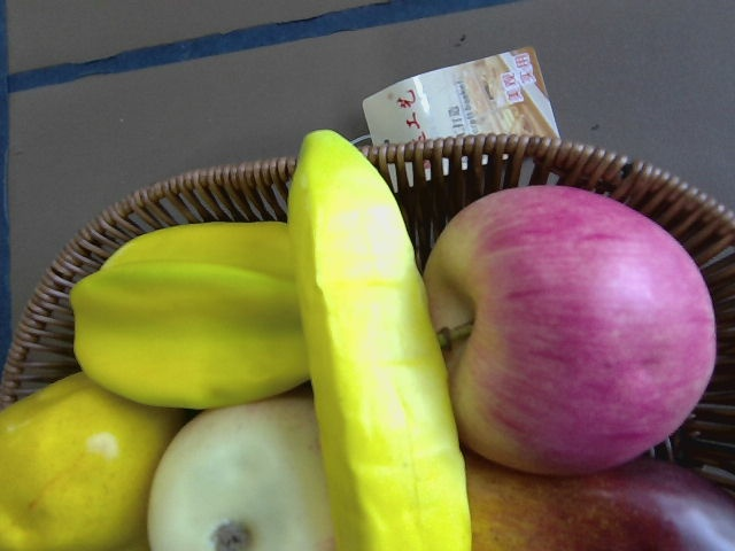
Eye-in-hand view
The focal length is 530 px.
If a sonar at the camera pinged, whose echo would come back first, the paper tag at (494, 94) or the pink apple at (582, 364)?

the pink apple

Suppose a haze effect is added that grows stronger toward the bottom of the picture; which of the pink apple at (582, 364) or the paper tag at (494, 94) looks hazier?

the pink apple

